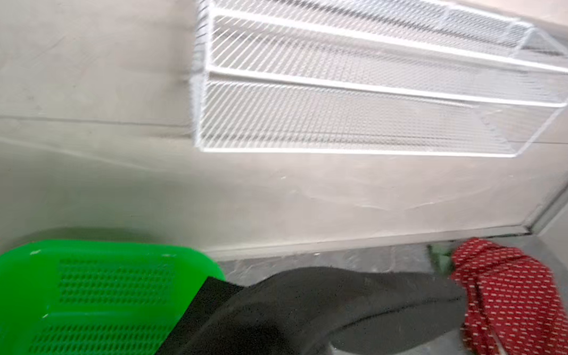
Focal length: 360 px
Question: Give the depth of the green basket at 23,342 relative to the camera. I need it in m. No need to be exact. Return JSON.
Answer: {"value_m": 0.45}

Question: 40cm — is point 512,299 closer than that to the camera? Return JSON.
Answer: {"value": false}

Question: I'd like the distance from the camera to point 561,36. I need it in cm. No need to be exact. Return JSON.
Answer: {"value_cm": 49}

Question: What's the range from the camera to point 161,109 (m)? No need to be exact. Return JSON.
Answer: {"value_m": 0.44}

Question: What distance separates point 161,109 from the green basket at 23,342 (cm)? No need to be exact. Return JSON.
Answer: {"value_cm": 30}

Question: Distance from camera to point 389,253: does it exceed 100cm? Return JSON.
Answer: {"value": false}

